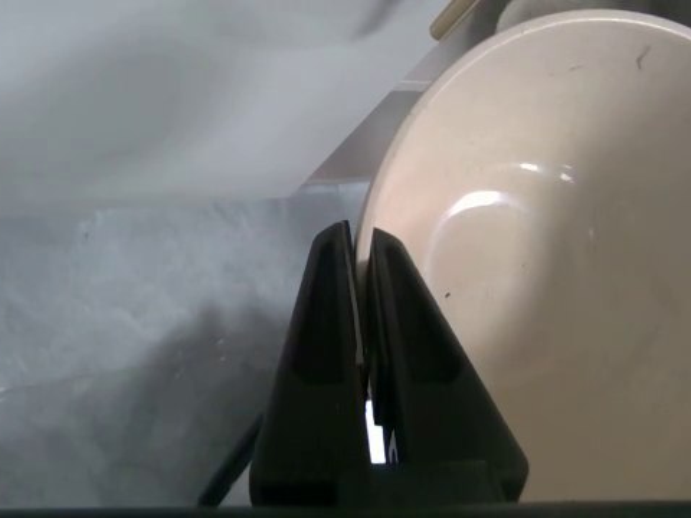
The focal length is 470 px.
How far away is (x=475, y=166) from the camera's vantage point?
0.524ft

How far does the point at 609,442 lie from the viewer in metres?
0.154

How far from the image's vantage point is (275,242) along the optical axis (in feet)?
2.512

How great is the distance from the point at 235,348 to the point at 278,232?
7.84 inches

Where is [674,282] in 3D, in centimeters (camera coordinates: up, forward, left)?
(-0.8, 16.3, -11.1)

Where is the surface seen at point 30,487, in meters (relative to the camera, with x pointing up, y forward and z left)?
(-0.307, 0.603, 0.423)

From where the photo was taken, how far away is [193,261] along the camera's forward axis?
0.715 metres

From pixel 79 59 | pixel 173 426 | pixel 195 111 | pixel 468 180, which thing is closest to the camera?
pixel 468 180

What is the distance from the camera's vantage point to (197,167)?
0.470 metres

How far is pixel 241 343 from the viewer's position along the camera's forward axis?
72.6cm

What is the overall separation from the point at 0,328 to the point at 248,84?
21.33 inches

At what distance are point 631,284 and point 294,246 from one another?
0.637m

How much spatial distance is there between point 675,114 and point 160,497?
74.1 cm

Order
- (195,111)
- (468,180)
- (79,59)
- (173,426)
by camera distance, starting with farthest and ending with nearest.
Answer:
(173,426)
(195,111)
(79,59)
(468,180)

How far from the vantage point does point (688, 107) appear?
5.59 inches

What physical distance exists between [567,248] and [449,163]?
60mm

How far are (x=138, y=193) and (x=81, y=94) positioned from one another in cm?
25.2

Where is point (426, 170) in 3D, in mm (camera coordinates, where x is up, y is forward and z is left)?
(27, 145, -25)

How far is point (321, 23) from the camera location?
25.8 cm

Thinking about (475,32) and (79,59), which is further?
(475,32)

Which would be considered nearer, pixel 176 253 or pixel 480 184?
pixel 480 184

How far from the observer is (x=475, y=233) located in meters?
0.171

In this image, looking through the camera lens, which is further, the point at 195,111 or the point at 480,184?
the point at 195,111
